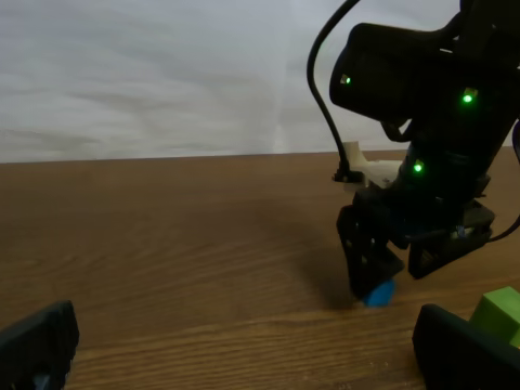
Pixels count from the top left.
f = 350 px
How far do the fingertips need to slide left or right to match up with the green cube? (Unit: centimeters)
Right: 16.1 cm
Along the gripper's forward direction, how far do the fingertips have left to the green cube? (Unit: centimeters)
10.2 cm
